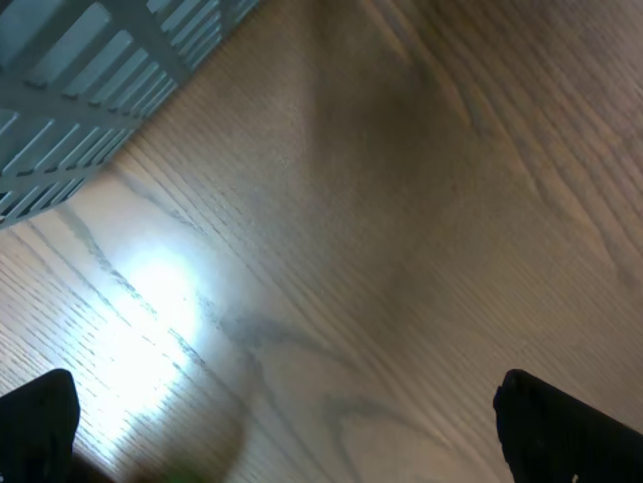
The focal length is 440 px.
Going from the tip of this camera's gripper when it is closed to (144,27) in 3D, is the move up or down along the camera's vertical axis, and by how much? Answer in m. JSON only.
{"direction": "up", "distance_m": 0.104}

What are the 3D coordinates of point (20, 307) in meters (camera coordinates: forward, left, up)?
(0.296, 0.218, -0.048)

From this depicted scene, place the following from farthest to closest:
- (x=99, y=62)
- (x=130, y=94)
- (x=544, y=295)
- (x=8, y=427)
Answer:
(x=544, y=295) → (x=130, y=94) → (x=99, y=62) → (x=8, y=427)

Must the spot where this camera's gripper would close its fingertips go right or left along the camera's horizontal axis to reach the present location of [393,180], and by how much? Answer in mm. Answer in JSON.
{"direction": "right", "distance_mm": 60}

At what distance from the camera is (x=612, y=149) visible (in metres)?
0.332

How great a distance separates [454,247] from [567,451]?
259 mm

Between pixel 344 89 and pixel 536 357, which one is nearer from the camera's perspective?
pixel 344 89

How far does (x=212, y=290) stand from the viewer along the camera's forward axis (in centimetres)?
31.1

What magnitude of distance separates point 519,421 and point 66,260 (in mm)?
302

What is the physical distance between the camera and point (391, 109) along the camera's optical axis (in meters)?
0.308

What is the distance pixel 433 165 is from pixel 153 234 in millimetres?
205

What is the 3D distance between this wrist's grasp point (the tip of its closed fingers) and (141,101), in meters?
0.172

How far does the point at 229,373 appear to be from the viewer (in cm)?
32.2

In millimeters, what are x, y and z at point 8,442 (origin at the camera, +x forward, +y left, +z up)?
(68, 53, -34)

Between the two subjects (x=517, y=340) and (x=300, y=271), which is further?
(x=517, y=340)

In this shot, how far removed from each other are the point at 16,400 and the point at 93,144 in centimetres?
15.9

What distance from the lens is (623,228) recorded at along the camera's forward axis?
342 millimetres

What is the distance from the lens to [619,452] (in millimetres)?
66

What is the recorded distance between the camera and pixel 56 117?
0.139 m

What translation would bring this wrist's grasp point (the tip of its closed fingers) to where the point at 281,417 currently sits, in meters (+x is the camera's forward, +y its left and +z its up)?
(0.237, 0.021, -0.101)

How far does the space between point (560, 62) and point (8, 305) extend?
429 mm

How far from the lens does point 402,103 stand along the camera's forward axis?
30.8cm

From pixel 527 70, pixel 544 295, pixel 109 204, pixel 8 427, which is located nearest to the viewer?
pixel 8 427

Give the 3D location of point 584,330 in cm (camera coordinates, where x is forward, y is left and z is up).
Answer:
(35.0, -20.1, -6.9)

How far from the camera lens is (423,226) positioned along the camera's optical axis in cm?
32.3

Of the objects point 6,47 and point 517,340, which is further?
point 517,340

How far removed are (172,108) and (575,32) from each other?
0.931ft
